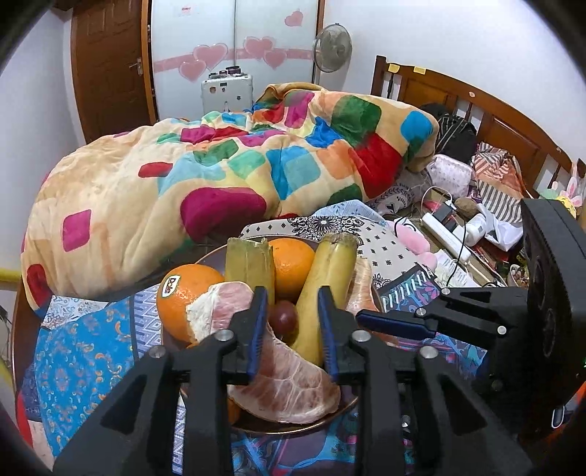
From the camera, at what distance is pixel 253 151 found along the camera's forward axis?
1.615 ft

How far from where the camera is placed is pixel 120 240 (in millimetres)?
320

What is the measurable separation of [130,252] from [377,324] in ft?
1.273

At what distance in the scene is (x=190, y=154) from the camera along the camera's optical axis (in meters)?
0.472

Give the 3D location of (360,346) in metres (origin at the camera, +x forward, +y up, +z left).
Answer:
(0.072, -0.040, -0.024)

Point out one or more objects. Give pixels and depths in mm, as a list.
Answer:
- pomelo segment (289, 381): 112 mm
- plate (207, 259): 221 mm

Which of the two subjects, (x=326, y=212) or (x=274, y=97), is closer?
(x=326, y=212)

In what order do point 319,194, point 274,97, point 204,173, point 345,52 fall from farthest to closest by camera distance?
point 345,52
point 274,97
point 319,194
point 204,173

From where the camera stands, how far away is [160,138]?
60.0cm

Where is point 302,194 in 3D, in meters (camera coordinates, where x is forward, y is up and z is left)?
(0.462, 0.085, -0.018)

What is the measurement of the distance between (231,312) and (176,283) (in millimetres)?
59

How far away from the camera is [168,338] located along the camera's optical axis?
0.510ft

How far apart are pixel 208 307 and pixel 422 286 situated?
0.713ft

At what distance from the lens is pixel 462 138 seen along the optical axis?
724mm

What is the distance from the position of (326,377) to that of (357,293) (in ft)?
0.264

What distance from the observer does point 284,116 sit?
0.797m

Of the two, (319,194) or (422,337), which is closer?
(422,337)

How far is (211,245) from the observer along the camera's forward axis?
1.245ft
